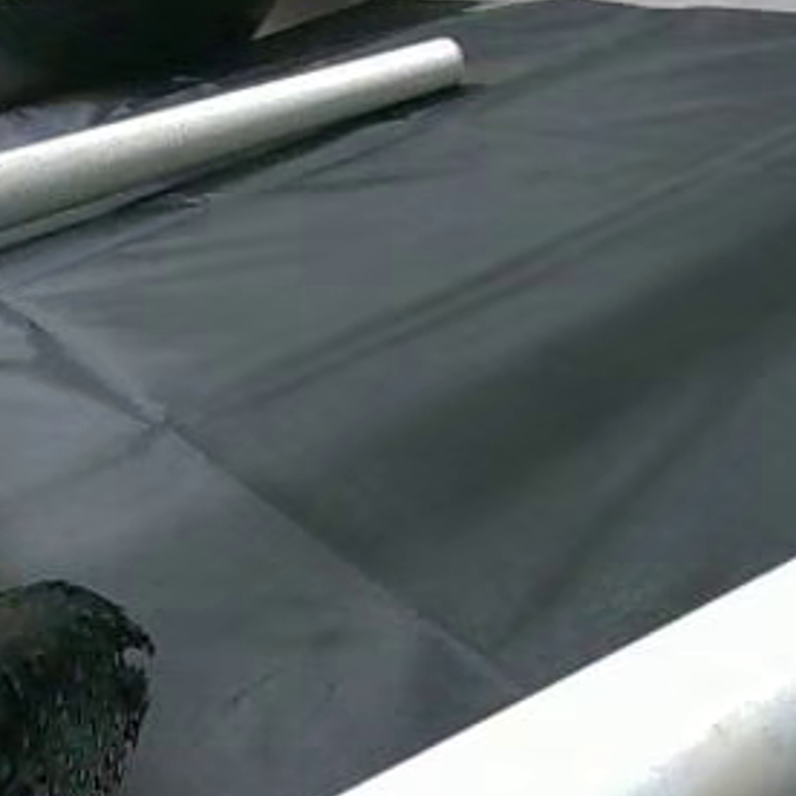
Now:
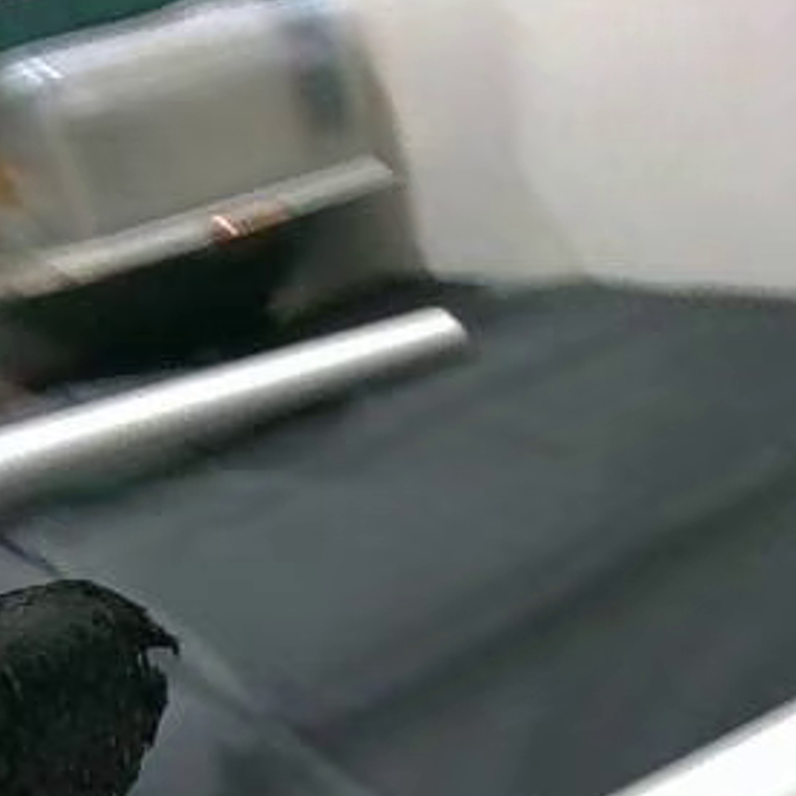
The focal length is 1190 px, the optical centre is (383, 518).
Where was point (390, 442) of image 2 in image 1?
[356, 163]
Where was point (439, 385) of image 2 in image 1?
[417, 106]
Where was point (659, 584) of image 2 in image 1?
[609, 299]
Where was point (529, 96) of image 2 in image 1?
out of view
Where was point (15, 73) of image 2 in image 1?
out of view
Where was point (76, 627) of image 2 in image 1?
on the gripper
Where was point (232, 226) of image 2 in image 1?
out of view
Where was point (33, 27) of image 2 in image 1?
out of view
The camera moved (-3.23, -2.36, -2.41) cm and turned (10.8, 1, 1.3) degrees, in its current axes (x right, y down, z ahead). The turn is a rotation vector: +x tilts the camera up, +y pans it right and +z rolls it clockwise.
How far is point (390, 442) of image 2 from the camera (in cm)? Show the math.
Same point in image 1: (356, 163)
Lens distortion: small
Without the rotation = (356, 163) rotated by (-10.8, -1, -1.3) degrees = (331, 398)
Shift in x = 331 - 390 = -59 px
Pixels from centre = 331 - 383 = -52 px
Depth = (focal length * move right - pixels from centre * move ahead) / shift = (1190 * (-3.23) - (-52) * (-2.41)) / (-59) = (-3843.7 - 125.32) / (-59) = -3969.02 / (-59) = 67.3 cm
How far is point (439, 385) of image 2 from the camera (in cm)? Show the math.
Same point in image 1: (417, 106)
Lens distortion: small
Without the rotation = (417, 106) rotated by (-10.8, -1, -1.3) degrees = (389, 344)
Shift in x = 389 - 439 = -50 px
Pixels from centre = 389 - 383 = 6 px
Depth = (focal length * move right - pixels from centre * move ahead) / shift = (1190 * (-3.23) - 6 * (-2.41)) / (-50) = (-3843.7 - (-14.46)) / (-50) = -3829.24 / (-50) = 76.6 cm
